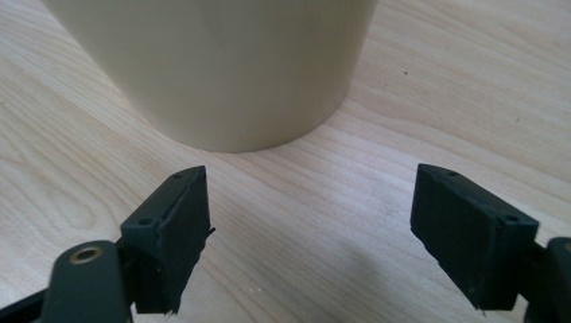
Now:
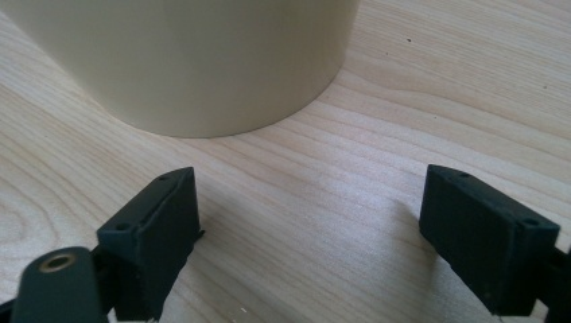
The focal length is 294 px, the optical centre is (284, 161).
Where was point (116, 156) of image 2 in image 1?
[161, 164]
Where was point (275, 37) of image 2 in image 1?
[293, 84]
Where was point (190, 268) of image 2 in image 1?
[218, 256]
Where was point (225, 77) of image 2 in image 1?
[253, 111]
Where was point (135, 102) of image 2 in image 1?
[181, 125]
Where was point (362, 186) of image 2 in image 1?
[357, 198]
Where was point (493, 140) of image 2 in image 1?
[468, 164]
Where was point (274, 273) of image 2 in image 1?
[283, 263]
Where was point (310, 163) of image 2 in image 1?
[316, 177]
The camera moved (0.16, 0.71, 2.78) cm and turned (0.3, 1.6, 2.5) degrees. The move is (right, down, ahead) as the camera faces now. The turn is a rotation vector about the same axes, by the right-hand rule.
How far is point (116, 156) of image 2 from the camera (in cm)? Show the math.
In image 1: (161, 164)
Lens distortion: small
With the camera's turn undone = (161, 164) rotated by (-0.3, -1.6, -2.5) degrees = (152, 171)
Disparity in x = 152 - 116 = 36 px
Pixels from centre = 152 - 284 = -132 px
Depth = (focal length · move right - pixels from centre · move ahead) / disparity = (294 · 0.16 - (-132) · 2.78) / 36 = (47.04 - (-366.96)) / 36 = 414 / 36 = 11.5 cm
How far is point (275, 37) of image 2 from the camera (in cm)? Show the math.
In image 1: (293, 84)
Lens distortion: small
With the camera's turn undone = (293, 84) rotated by (-0.3, -1.6, -2.5) degrees = (281, 86)
Disparity in y = 86 - 37 = 49 px
Pixels from centre = 86 - 161 = -75 px
Depth = (focal length · move down - pixels from centre · move ahead) / disparity = (294 · 0.71 - (-75) · 2.78) / 49 = (208.74 - (-208.5)) / 49 = 417.24 / 49 = 8.5 cm
